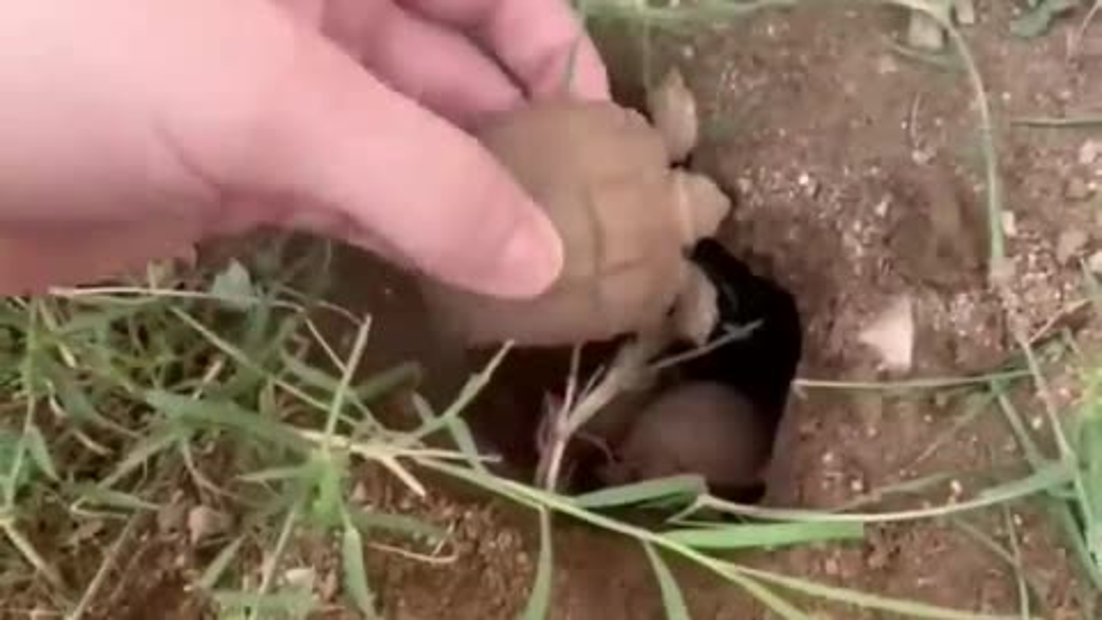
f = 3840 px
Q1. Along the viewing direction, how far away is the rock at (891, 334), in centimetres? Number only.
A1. 66.4

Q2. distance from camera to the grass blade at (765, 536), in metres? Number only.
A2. 0.630

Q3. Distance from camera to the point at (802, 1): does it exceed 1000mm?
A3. No.

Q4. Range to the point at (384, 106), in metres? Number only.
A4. 0.603

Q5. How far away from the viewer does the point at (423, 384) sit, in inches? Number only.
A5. 27.2

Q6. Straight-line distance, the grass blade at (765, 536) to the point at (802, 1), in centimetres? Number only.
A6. 11.0

